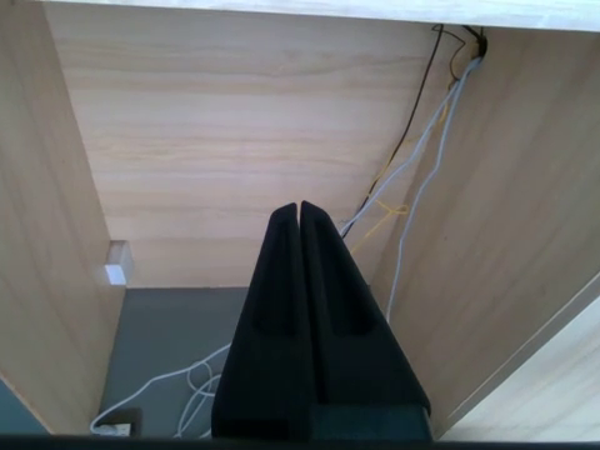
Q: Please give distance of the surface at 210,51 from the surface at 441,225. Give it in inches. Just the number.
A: 22
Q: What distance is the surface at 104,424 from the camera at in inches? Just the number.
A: 36
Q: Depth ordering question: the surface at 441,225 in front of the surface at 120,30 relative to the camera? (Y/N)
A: N
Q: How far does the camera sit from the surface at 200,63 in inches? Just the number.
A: 29
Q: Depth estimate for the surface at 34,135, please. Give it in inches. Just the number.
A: 24
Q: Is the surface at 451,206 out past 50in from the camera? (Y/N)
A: N
